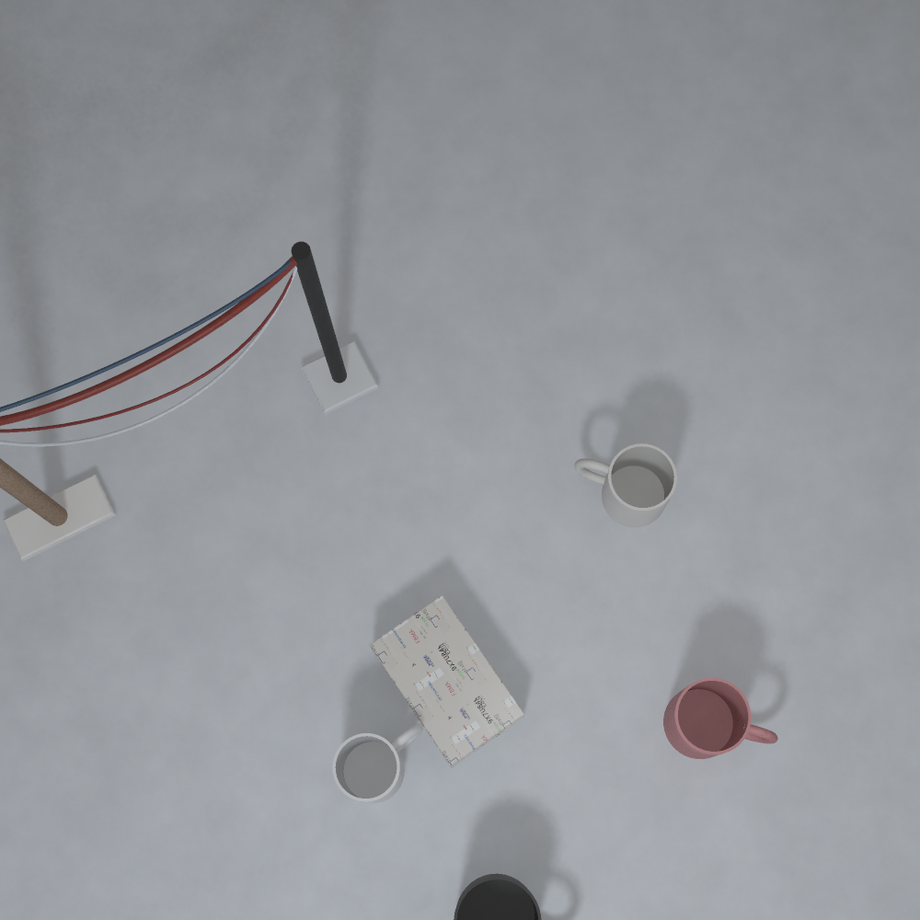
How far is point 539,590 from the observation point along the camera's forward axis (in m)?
1.781

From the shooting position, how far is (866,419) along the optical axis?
5.971ft

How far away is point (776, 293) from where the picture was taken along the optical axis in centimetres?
185.4

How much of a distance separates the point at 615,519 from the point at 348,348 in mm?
356

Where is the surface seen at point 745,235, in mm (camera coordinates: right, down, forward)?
(329, -259, 1870)

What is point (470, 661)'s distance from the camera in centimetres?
170.7

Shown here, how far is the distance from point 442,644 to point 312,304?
15.63 inches

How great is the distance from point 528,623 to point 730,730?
245 millimetres

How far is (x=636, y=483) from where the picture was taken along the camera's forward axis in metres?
1.803

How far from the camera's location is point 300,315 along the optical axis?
6.087 ft

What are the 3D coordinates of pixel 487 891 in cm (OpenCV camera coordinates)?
(2.9, 45.3, 170.7)

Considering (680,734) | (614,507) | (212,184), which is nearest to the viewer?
(680,734)

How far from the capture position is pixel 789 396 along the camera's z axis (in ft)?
5.994

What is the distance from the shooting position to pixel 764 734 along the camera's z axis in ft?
5.425

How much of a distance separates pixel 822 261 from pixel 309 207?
1.950ft

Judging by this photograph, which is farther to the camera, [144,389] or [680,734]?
[144,389]

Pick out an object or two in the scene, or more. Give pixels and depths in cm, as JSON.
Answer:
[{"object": "mug", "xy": [711, 719], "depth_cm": 174.4}]

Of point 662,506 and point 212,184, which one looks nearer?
point 662,506
